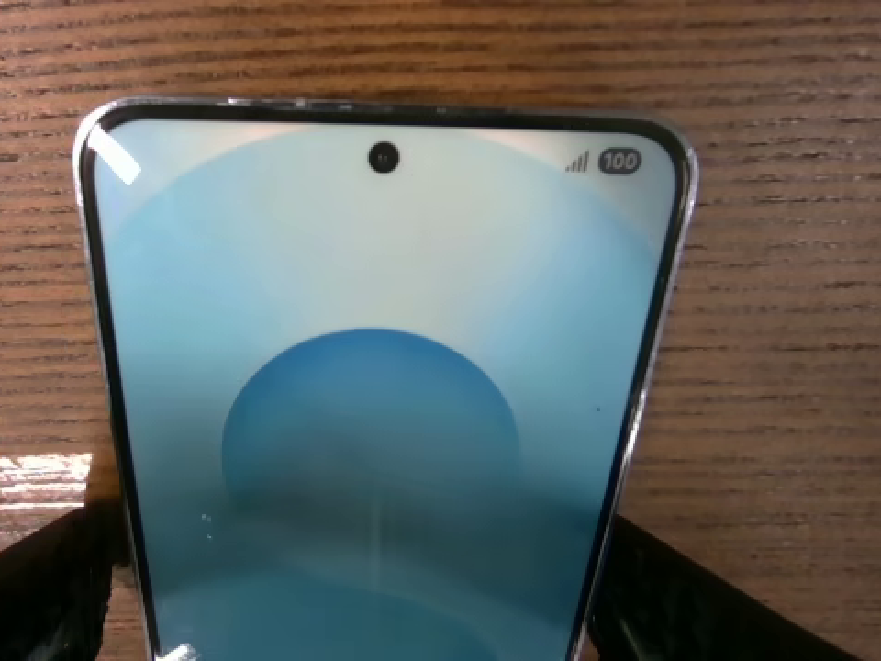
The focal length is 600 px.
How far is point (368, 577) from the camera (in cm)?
8.9
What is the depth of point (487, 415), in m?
0.079
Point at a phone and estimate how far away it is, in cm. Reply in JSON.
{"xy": [380, 268], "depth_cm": 7.2}
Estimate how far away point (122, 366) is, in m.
0.077
